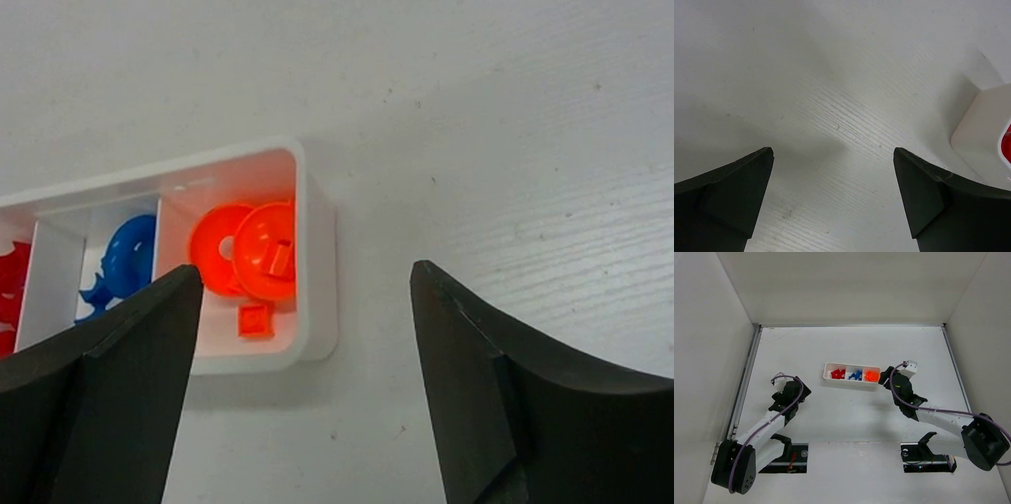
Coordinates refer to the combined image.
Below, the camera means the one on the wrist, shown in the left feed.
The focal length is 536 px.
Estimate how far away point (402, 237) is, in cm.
26.1
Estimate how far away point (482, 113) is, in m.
0.27
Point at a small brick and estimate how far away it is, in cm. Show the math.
Location: (256, 321)
Edges: (256, 303), (256, 337)
Apparent size = 337 - 303 = 34 px
True size ~ 1.6 cm
Distance from the camera = focal length * true size / apparent size = 536 * 1.6 / 34 = 25.2 cm
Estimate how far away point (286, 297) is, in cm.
25.0
